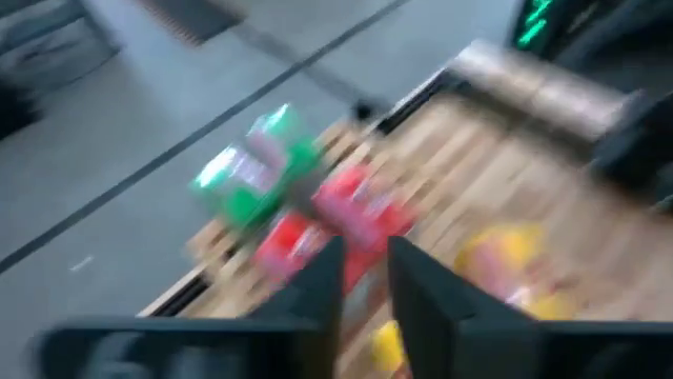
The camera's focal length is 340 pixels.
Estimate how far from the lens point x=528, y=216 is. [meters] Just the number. 0.55
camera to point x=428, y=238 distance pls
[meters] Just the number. 0.36
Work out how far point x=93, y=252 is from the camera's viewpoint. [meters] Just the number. 1.57
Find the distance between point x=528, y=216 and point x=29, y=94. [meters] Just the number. 3.03
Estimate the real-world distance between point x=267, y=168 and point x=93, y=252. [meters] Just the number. 1.72
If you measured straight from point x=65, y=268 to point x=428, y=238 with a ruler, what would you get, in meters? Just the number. 1.81
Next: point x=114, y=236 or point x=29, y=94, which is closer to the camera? point x=114, y=236
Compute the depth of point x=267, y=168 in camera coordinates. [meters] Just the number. 0.27
